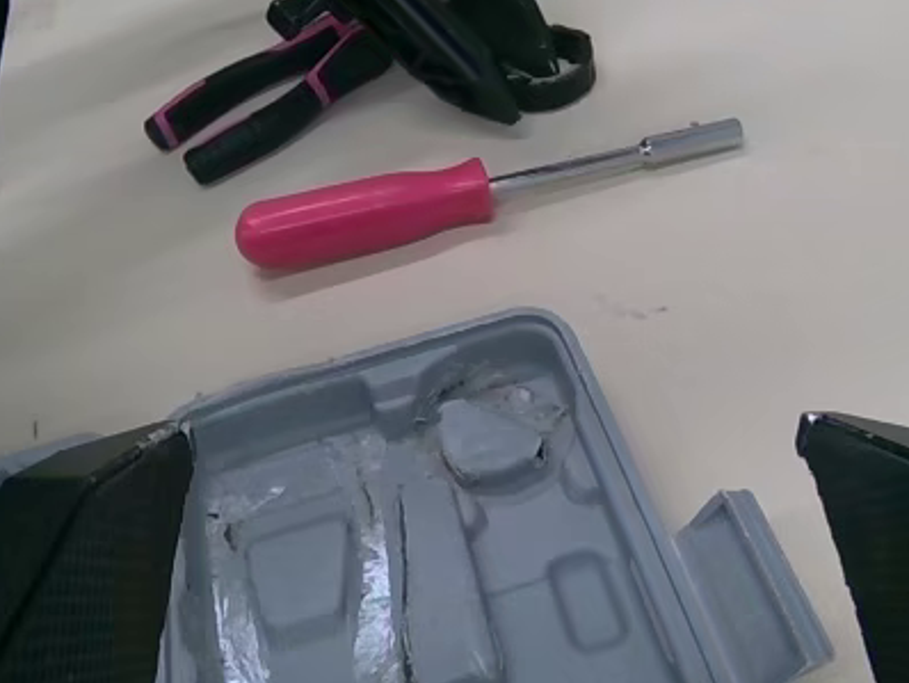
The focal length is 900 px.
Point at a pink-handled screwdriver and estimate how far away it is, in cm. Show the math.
Location: (318, 227)
Edges: (239, 244), (740, 130)
Size in the image = sqrt((740 - 239)**2 + (244 - 130)**2) = 514 px
Actual size ~ 17.8 cm
Distance = focal length * actual size / size in the image = 900 * 17.8 / 514 = 31.2 cm
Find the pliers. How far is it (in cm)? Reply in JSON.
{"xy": [339, 55], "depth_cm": 36.0}
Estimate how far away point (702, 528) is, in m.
0.20
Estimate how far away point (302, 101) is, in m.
0.36
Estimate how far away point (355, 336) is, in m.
0.29
